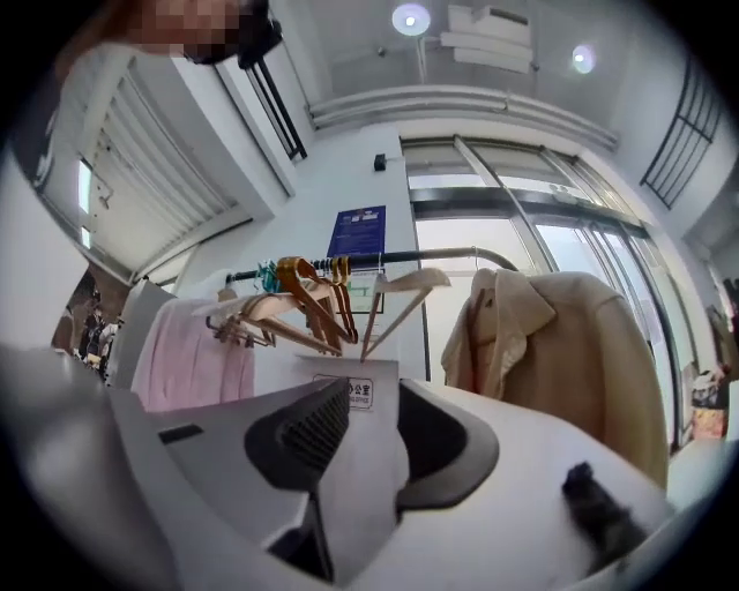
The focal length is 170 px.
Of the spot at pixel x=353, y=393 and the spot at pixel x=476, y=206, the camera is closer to the spot at pixel x=353, y=393.
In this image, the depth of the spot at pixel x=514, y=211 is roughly 1.1 metres.
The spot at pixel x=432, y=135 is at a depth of 2.3 metres.
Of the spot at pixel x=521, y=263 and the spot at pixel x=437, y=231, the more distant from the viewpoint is the spot at pixel x=437, y=231.
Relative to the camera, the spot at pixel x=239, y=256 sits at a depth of 1.2 metres.
